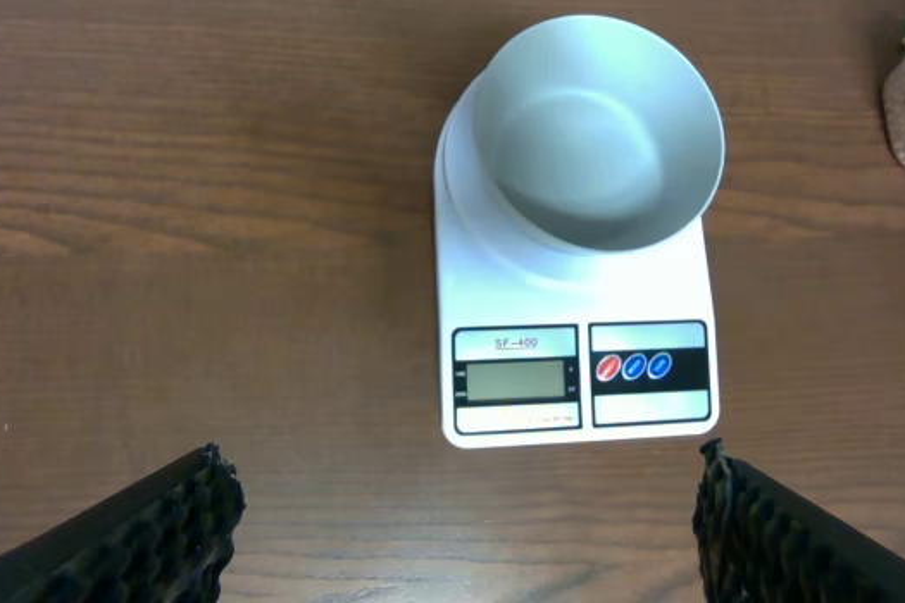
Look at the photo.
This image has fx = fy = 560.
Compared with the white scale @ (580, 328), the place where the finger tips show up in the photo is lower.
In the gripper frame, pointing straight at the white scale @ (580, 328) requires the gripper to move down.
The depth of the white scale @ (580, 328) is 11.8 inches.
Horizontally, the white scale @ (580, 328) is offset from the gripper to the right.
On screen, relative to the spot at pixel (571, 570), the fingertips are higher.
